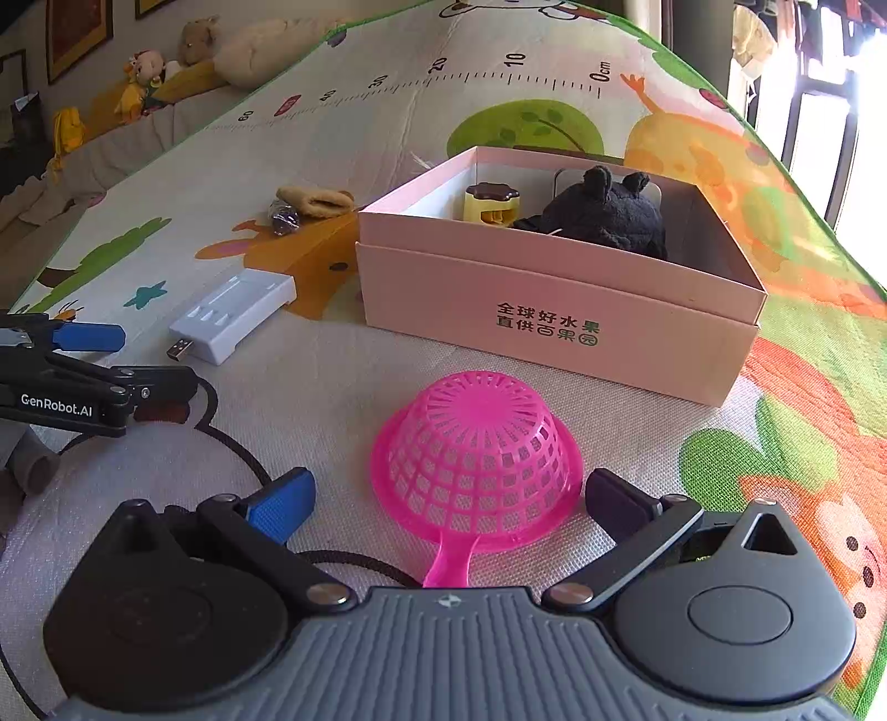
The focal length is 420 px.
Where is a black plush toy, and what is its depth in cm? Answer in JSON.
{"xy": [602, 211], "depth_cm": 22.4}
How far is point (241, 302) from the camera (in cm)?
22.3
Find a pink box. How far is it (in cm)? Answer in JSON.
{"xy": [676, 326], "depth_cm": 16.3}
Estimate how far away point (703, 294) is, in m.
0.150
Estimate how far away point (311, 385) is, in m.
0.197
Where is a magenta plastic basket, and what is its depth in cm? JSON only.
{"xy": [475, 466], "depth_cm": 11.6}
